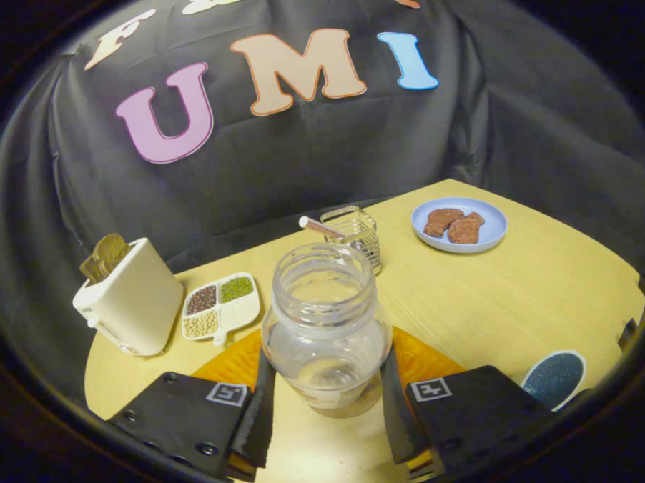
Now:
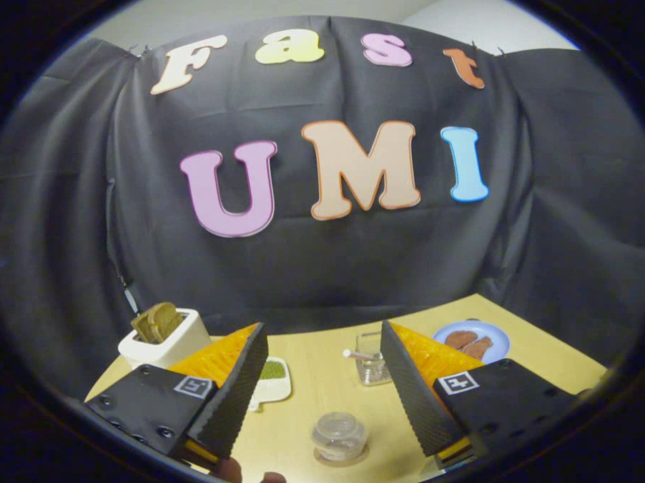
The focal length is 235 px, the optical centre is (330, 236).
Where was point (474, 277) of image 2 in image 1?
[442, 161]
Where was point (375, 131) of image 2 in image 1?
[307, 37]
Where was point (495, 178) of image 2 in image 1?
[443, 72]
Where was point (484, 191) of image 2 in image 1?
[433, 82]
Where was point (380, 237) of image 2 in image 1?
[331, 128]
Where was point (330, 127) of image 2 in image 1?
[259, 39]
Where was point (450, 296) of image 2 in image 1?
[421, 181]
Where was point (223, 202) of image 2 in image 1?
[162, 129]
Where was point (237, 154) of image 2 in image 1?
[168, 82]
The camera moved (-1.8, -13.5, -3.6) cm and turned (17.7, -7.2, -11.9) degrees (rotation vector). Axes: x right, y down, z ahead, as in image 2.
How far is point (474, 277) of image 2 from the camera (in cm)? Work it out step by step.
Same point in image 1: (442, 161)
Lens distortion: too large to triangulate
Estimated depth ≈ 76.0 cm
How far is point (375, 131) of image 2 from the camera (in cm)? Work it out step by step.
Same point in image 1: (307, 37)
Lens distortion: too large to triangulate
Estimated depth ≈ 63.7 cm
